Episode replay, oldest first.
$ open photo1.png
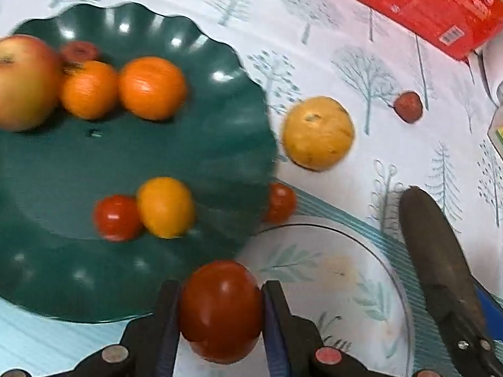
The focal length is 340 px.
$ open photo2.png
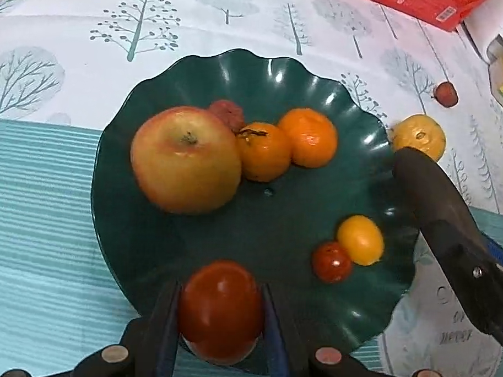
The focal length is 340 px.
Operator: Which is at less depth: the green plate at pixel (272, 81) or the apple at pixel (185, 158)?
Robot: the apple
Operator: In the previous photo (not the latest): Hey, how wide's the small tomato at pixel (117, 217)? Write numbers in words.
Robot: three centimetres
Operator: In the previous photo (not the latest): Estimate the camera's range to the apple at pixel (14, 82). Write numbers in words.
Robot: sixteen centimetres
